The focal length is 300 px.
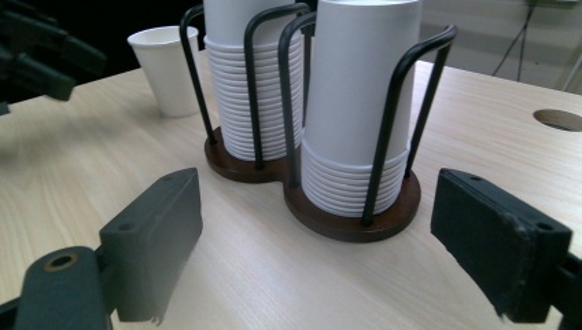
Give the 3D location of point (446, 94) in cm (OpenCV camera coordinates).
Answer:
(20.2, -9.1, 38.3)

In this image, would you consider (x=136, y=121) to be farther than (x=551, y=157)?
Yes

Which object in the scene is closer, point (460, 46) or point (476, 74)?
point (476, 74)

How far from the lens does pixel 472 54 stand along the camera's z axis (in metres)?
1.38

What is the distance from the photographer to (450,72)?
43.9 centimetres

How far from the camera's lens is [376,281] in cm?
18.2

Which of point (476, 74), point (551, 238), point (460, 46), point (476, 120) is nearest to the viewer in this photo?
point (551, 238)

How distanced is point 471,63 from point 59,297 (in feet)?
5.57

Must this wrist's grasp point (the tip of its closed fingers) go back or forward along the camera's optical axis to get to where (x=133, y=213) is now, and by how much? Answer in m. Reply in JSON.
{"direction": "back", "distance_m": 0.042}

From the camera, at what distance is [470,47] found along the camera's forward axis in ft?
4.52

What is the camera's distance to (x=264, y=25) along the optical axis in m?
0.20

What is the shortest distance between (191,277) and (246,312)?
0.04m

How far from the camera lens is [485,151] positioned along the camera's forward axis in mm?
284

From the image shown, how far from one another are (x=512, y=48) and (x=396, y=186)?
1.47 m

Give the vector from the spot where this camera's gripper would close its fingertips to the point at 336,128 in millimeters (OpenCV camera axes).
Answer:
(18, -27, 62)

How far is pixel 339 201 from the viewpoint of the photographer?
20.1 cm

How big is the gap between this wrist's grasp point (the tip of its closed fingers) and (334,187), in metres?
0.09

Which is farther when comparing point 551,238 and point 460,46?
point 460,46

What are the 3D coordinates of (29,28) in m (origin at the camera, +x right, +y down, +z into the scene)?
(-0.249, -0.130, 0.284)

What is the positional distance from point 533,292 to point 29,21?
16.07 inches

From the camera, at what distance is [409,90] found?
0.17 m

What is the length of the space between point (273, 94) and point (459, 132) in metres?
0.21

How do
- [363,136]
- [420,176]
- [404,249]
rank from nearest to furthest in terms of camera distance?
[363,136] → [404,249] → [420,176]

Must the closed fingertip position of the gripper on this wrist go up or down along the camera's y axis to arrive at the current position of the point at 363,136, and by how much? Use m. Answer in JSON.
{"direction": "up", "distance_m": 0.023}

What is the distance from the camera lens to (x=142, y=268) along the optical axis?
0.216 ft

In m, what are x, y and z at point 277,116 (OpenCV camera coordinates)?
(-0.010, -0.039, 0.241)

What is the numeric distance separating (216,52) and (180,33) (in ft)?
0.14
